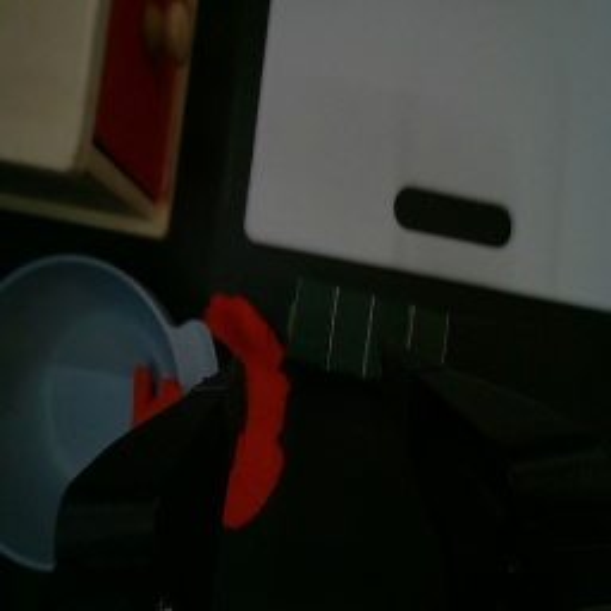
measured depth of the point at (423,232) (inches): 10
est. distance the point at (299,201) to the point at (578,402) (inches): 8
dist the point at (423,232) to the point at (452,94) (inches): 3
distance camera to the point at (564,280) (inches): 10
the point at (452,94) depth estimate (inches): 10
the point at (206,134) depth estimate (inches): 10
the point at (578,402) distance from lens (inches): 10
